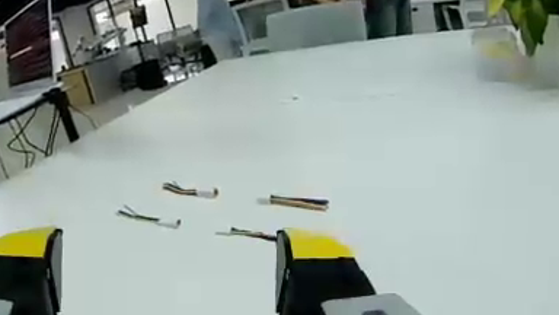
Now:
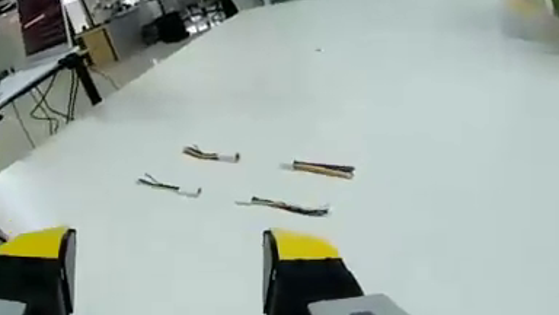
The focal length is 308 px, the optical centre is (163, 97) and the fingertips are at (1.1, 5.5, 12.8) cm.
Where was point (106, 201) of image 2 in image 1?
[86, 231]
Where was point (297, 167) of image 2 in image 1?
[274, 201]
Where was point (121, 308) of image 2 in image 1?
out of view
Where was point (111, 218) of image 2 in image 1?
[91, 246]
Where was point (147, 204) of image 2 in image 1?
[127, 235]
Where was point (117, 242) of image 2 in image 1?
[95, 268]
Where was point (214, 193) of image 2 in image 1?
[193, 225]
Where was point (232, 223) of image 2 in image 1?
[211, 253]
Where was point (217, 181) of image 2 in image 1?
[196, 214]
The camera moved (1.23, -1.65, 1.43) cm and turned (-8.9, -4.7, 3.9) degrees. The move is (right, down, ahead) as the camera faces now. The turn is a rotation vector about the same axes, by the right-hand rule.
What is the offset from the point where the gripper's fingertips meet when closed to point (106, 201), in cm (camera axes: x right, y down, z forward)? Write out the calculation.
Same point in image 1: (86, 231)
Lens distortion: too large to triangulate
Depth ≈ 37.2 cm
Right of the camera ≈ -7.2 cm
Down from the camera ≈ 13.3 cm
Offset = (right, down, depth) - fingertips = (-7.2, 13.3, 37.2) - (1.1, 5.5, 12.8) = (-8.3, 7.8, 24.4) cm
Would closing now pinch that exact spot? no
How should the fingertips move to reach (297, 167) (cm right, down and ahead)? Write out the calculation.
Same point in image 1: (274, 201)
Lens distortion: too large to triangulate
Depth ≈ 29.3 cm
Right of the camera ≈ 14.0 cm
Down from the camera ≈ 7.3 cm
Offset = (right, down, depth) - fingertips = (14.0, 7.3, 29.3) - (1.1, 5.5, 12.8) = (12.9, 1.8, 16.5) cm
Would closing now pinch that exact spot? no
